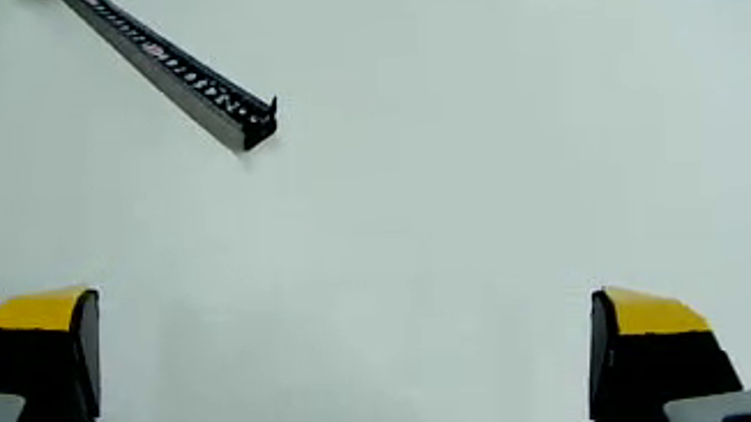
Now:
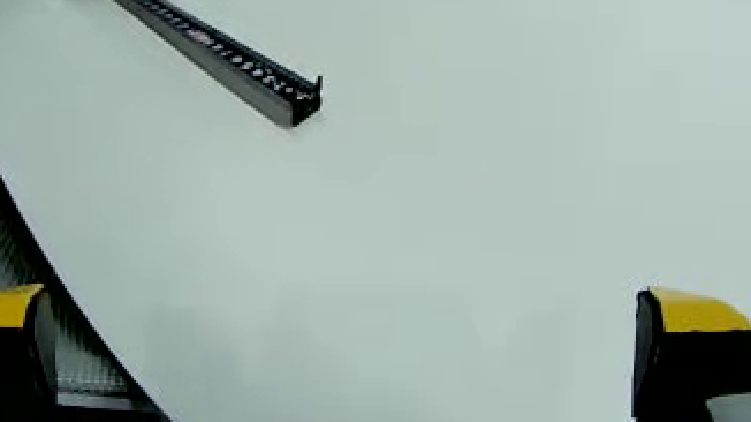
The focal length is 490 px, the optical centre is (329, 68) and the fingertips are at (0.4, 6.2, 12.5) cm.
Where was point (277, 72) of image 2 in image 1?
[231, 92]
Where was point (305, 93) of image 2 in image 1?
[259, 115]
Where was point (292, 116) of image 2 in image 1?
[245, 140]
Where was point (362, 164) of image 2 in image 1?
[318, 192]
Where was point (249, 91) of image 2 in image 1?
[202, 111]
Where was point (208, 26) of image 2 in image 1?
[163, 40]
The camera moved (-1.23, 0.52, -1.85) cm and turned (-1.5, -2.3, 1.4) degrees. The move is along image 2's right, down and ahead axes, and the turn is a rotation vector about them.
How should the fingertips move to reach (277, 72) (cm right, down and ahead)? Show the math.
In image 1: (231, 92)
Lens distortion: small
Without the rotation = (231, 92) rotated by (1.5, 2.3, -1.4) degrees = (252, 81)
Parallax in x = 252 − 277 = -25 px
Pixels from centre = 252 − 329 = -77 px
Depth = (focal length × move right − pixels from centre × move ahead) ÷ parallax = (490 × (-1.23) − (-77) × (-1.85)) ÷ (-25) = (-602.7 − 142.45) ÷ (-25) = -745.15 ÷ (-25) = 29.8 cm
Right of the camera = (x − centre x) × depth ÷ focal length = (277 − 329) × 29.8 ÷ 490 = -3.2 cm
Down from the camera = (y − centre y) × depth ÷ focal length = (72 − 68) × 29.8 ÷ 490 = 0.2 cm
Offset = (right, down, depth) − fingertips = (-3.2, 0.2, 29.8) − (0.4, 6.2, 12.5) = (-3.6, -6.0, 17.3) cm
If I closed now, would that point be between the fingertips? no
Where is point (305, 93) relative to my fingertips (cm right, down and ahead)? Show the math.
In image 1: (259, 115)
Lens distortion: small
Without the rotation = (259, 115) rotated by (1.5, 2.3, -1.4) degrees = (280, 103)
Parallax in x = 280 − 305 = -25 px
Pixels from centre = 280 − 329 = -49 px
Depth = (focal length × move right − pixels from centre × move ahead) ÷ parallax = (490 × (-1.23) − (-49) × (-1.85)) ÷ (-25) = (-602.7 − 90.65) ÷ (-25) = -693.35 ÷ (-25) = 27.7 cm
Right of the camera = (x − centre x) × depth ÷ focal length = (305 − 329) × 27.7 ÷ 490 = -1.4 cm
Down from the camera = (y − centre y) × depth ÷ focal length = (93 − 68) × 27.7 ÷ 490 = 1.4 cm
Offset = (right, down, depth) − fingertips = (-1.4, 1.4, 27.7) − (0.4, 6.2, 12.5) = (-1.8, -4.8, 15.2) cm
If I closed now, would that point be between the fingertips? no
